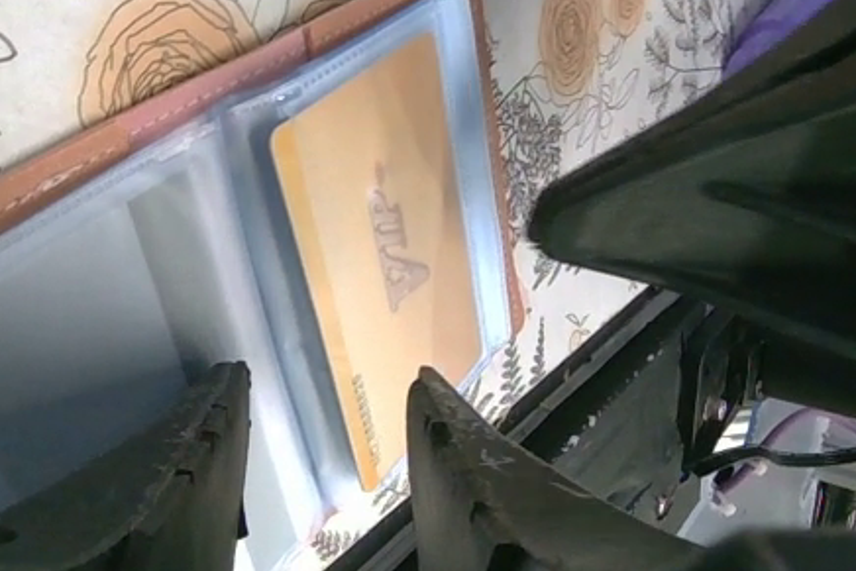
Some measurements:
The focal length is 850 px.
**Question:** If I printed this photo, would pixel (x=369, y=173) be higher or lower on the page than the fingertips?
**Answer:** higher

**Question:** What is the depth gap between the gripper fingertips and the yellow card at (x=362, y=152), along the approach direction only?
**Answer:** 4cm

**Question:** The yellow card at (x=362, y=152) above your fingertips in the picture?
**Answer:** yes

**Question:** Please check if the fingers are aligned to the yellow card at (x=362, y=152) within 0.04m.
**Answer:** yes

